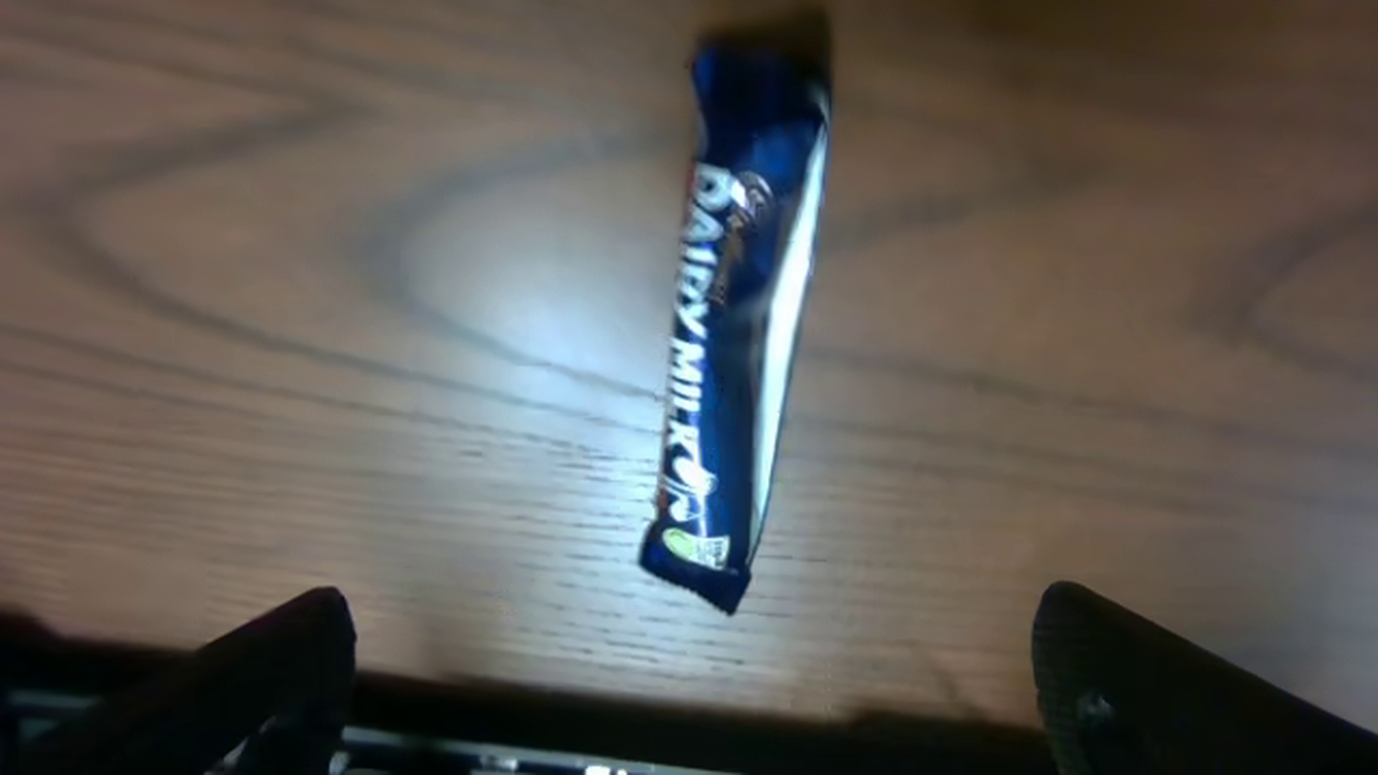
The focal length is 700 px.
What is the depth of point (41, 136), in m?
0.189
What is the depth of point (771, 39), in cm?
16.9
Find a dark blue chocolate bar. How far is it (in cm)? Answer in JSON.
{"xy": [763, 97], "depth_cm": 15.8}
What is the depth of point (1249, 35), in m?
0.162
